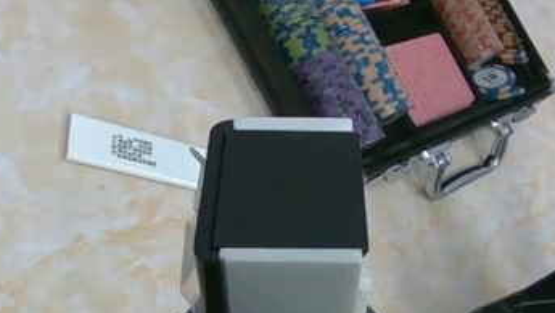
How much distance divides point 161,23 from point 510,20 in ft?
1.10

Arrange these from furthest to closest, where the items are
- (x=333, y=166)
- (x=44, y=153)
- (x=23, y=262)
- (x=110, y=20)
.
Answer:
(x=110, y=20) → (x=44, y=153) → (x=23, y=262) → (x=333, y=166)

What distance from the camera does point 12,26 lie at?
393mm

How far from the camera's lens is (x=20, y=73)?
1.257 feet

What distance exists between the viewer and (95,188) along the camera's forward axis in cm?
37.7

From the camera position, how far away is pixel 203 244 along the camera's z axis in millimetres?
90

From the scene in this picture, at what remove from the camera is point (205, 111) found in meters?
0.44

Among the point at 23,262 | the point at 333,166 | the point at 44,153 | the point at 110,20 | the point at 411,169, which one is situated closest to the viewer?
the point at 333,166

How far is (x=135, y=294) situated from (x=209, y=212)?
11.26 inches

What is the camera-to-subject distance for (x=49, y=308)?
0.34m

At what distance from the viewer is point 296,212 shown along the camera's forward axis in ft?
0.30

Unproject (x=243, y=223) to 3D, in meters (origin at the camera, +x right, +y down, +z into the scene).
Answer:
(-0.004, 0.009, 0.091)

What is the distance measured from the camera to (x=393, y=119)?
1.611ft

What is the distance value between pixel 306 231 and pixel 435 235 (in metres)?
0.44

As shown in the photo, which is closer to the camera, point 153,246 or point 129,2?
point 153,246

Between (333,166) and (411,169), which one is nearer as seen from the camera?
(333,166)

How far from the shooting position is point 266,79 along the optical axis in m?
0.46

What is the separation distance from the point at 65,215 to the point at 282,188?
289mm

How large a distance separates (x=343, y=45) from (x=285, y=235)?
403 mm

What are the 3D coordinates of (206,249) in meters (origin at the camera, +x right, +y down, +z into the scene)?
(-0.009, 0.012, 0.090)

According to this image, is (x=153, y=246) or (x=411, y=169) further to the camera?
(x=411, y=169)

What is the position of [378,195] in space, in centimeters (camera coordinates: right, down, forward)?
(7.2, 2.8, 49.7)

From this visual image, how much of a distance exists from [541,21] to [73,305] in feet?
1.94
